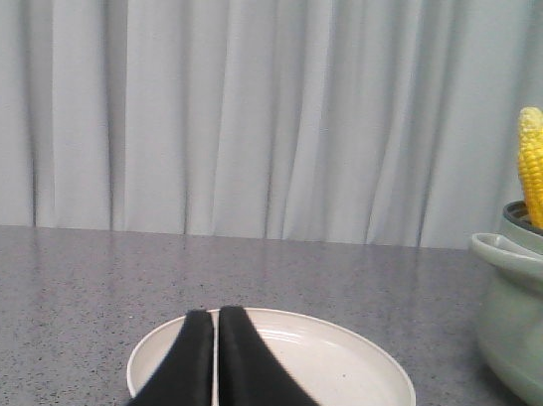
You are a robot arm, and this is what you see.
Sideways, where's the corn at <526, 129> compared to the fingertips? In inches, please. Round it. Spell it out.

Nine inches right.

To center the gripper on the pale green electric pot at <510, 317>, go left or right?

Right.

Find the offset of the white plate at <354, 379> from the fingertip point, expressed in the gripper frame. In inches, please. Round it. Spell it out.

Four inches right / seven inches down / eight inches forward.

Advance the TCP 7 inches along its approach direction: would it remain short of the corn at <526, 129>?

Yes.

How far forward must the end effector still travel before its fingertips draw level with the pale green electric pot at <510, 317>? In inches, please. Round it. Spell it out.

Eight inches.

